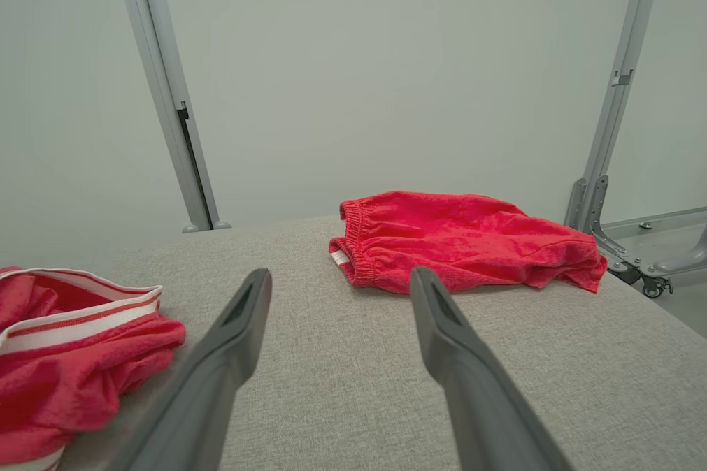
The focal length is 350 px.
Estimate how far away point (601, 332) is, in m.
0.263
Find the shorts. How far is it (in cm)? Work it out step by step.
Pixel: (468, 240)
Edges: (330, 242), (594, 242)
Span in the image = 594 - 330 = 264 px
Actual span ≈ 24.1 cm
Distance = focal length · actual span / span in the image = 350 · 24.1 / 264 = 32.0 cm
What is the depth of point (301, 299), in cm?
30.8
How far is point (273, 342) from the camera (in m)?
0.264
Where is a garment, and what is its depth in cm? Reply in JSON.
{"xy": [27, 346], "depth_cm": 17.7}
